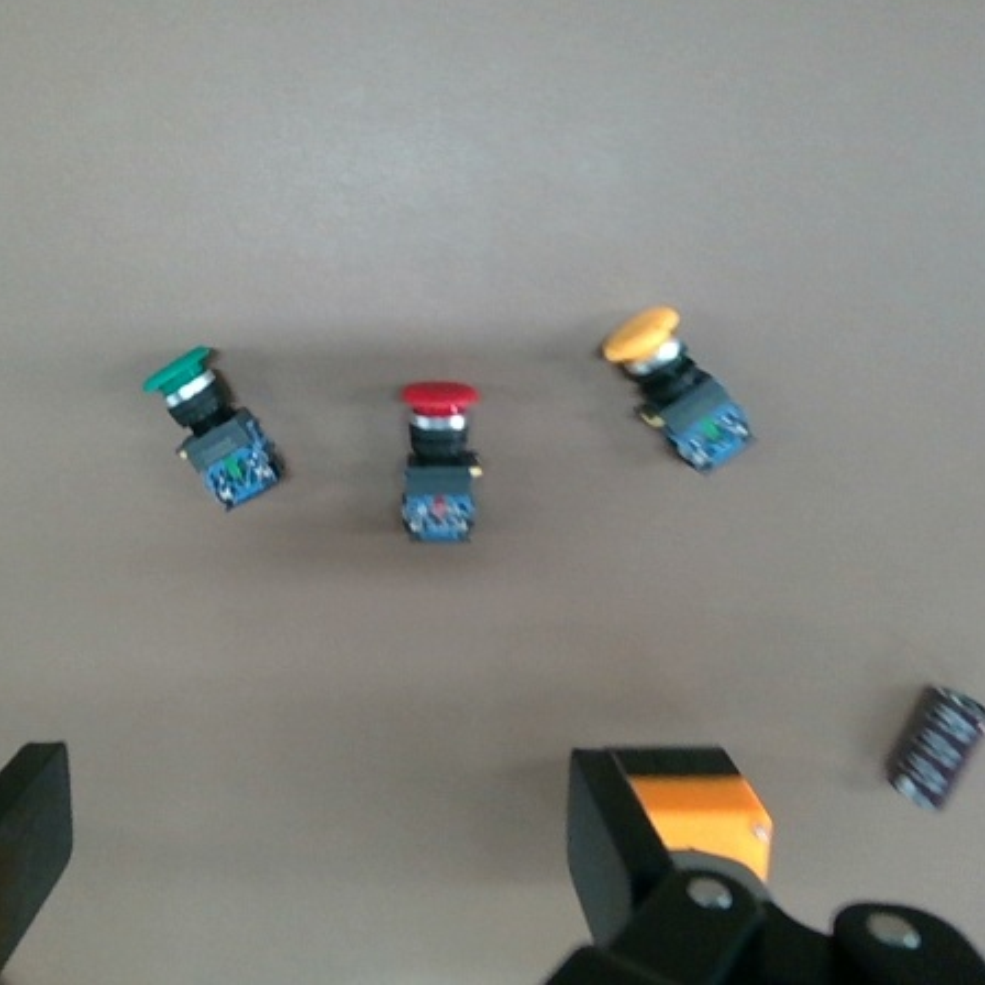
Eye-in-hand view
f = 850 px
From end to end, how long is the small black cylinder located at (942, 744)?
approx. 0.065 m
Say the depth of the orange box located at (698, 799).
approx. 0.448 m
How far off is the green button located at (212, 425) from whoever took this picture?
approx. 0.430 m
